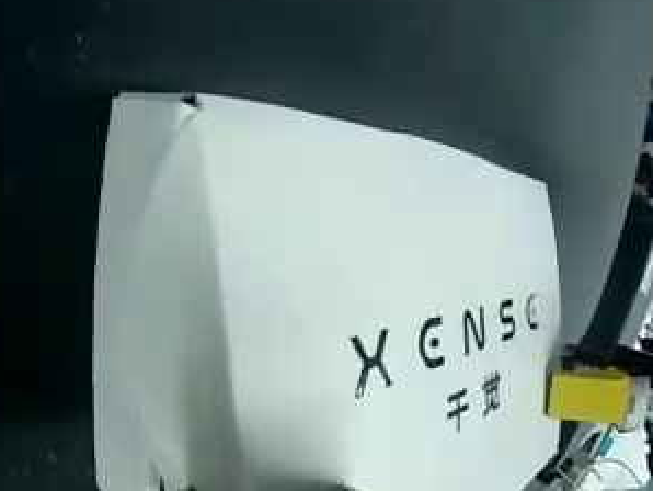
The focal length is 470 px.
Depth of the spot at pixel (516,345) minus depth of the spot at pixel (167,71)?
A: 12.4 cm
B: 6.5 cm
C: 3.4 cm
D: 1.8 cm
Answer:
B: 6.5 cm
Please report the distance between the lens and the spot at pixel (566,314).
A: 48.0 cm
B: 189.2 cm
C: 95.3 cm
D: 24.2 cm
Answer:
A: 48.0 cm
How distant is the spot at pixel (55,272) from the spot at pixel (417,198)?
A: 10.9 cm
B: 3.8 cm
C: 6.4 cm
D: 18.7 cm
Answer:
A: 10.9 cm
